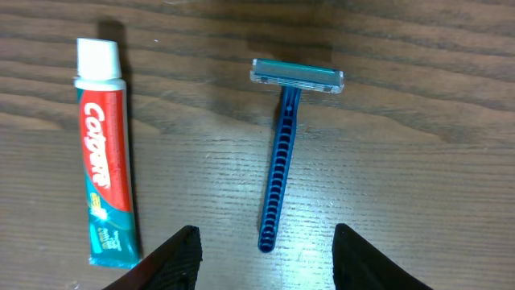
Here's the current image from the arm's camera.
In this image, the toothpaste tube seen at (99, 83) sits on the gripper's left.
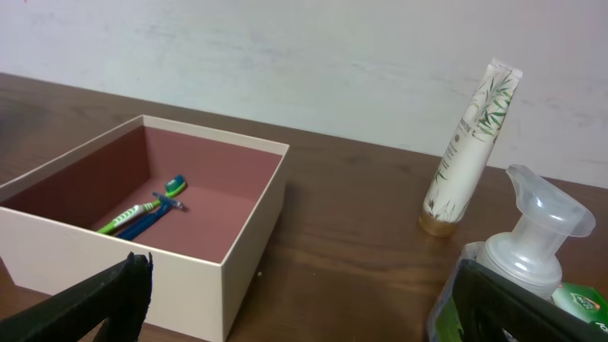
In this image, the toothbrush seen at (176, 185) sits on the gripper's left.
